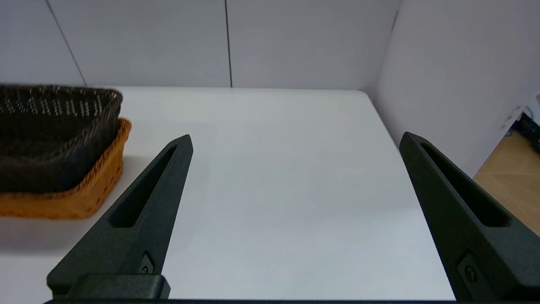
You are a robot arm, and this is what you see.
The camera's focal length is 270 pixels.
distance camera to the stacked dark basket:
0.483 m.
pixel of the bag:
Not in view.
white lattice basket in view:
No.
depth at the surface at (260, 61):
0.675 m.
